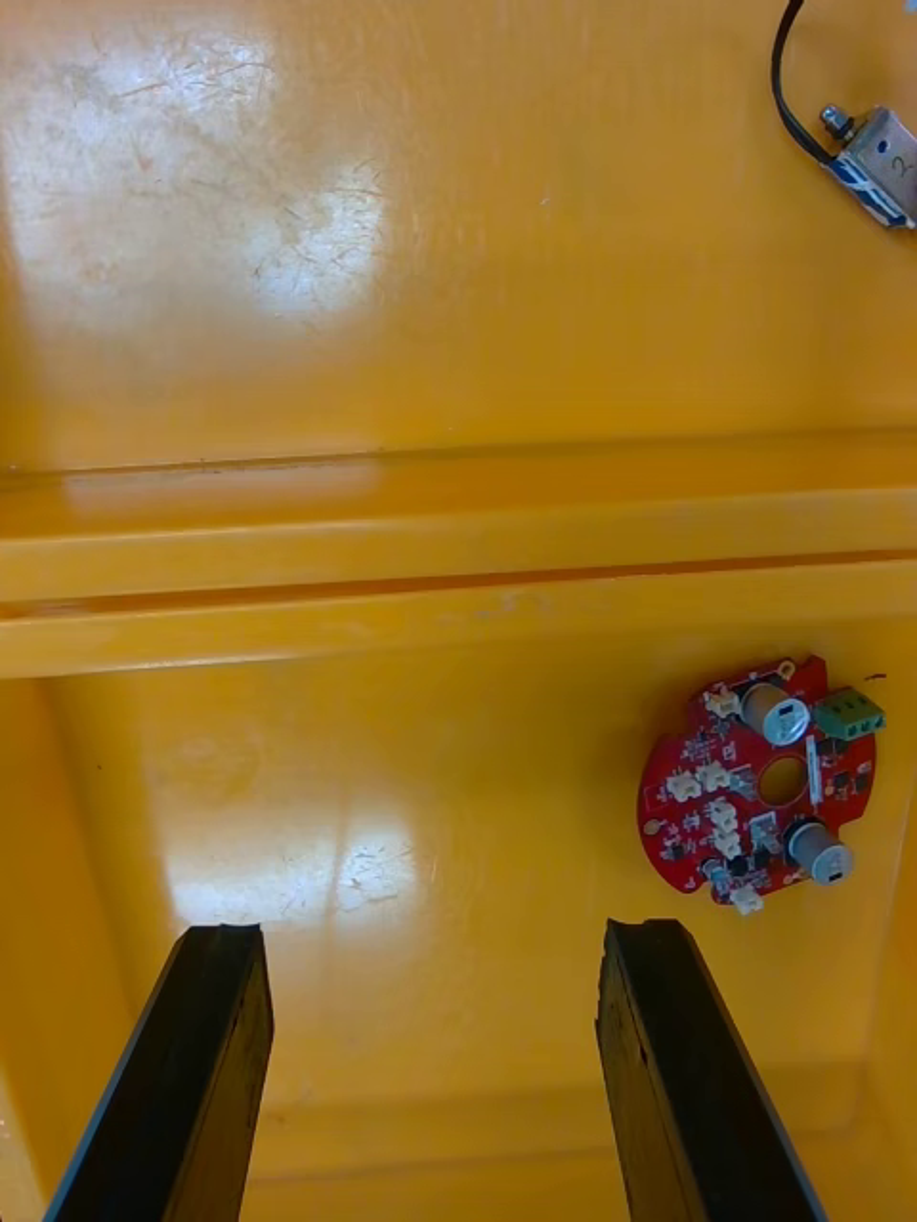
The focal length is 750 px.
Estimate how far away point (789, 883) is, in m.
0.27
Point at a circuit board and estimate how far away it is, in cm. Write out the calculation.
Pixel: (702, 804)
Opposite edges: (649, 855), (825, 734)
Size in pixels = √((825 - 649)² + (855 - 734)²) = 214 px
Real size ≈ 7.4 cm
Depth = focal length · real size / size in pixels = 750 · 7.4 / 214 = 25.9 cm
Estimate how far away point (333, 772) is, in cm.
26.0
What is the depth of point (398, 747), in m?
0.26
